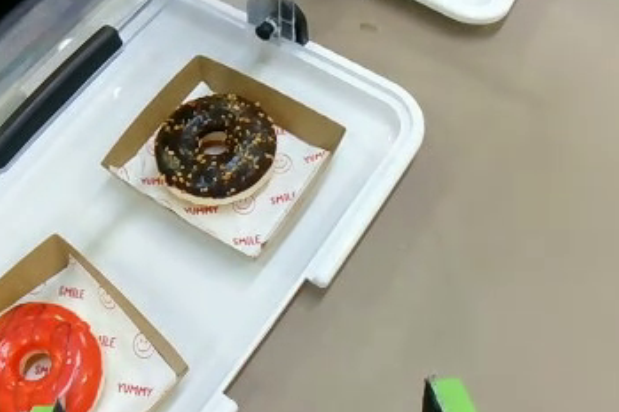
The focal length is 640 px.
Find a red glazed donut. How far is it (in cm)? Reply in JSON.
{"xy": [32, 329], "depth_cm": 42.1}
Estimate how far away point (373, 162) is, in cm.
49.6
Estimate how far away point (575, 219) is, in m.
0.474
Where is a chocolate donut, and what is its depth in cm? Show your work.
Position in the image: (229, 121)
Endpoints: (155, 149), (275, 149)
Size in the image = 275 - 155 = 120 px
Actual size ≈ 9.1 cm
Distance from the camera = focal length × actual size / size in the image = 640 × 9.1 / 120 = 48.5 cm
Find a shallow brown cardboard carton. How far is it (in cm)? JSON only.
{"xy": [48, 258], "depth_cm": 45.5}
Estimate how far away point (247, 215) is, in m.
0.484
